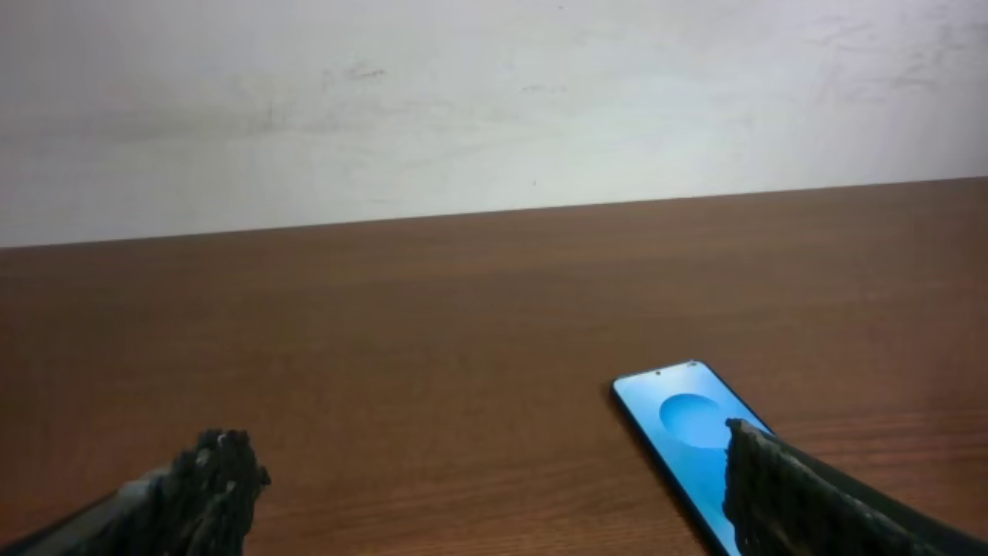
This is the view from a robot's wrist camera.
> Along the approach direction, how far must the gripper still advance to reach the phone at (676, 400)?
Approximately 0.19m
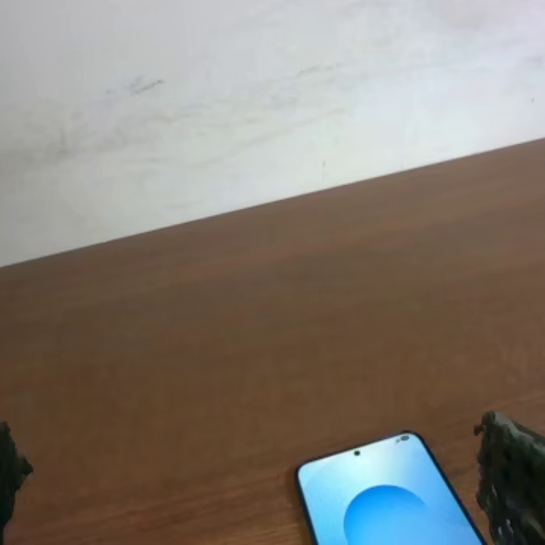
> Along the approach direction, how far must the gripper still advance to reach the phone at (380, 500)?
Approximately 0.10m
